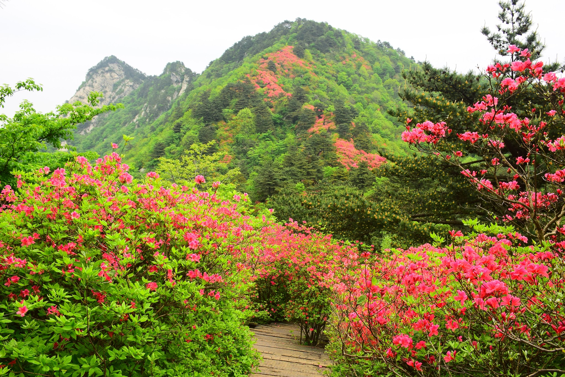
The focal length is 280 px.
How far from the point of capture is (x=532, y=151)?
2463 millimetres

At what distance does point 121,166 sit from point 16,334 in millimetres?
1610

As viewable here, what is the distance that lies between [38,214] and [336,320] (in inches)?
136

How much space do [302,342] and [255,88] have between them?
128 ft

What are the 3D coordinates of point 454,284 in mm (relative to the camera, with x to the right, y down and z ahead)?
(1482, 828, 2438)

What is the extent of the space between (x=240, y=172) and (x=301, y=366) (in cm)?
2304

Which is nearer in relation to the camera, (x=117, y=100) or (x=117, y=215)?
(x=117, y=215)

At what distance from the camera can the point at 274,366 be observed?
4.69 m

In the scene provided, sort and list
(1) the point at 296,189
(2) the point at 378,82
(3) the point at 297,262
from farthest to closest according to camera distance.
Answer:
(2) the point at 378,82, (1) the point at 296,189, (3) the point at 297,262

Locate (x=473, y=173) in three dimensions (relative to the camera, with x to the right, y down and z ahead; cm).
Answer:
(264, -21, 390)

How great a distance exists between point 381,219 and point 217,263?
6.97m

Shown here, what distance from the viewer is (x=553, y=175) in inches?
105

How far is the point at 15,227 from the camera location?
6.85 feet

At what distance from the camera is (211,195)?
341 cm

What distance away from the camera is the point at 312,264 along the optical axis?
20.7 feet

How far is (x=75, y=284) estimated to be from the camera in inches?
77.2

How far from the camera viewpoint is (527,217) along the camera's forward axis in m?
3.34

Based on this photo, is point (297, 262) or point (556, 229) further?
point (297, 262)

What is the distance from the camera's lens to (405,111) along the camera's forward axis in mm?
9297

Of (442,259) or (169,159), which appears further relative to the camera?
(169,159)

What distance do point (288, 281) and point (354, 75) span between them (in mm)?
46854

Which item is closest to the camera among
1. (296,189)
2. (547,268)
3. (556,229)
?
(547,268)

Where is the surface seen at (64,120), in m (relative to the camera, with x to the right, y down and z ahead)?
(-6.35, -1.97, 8.24)
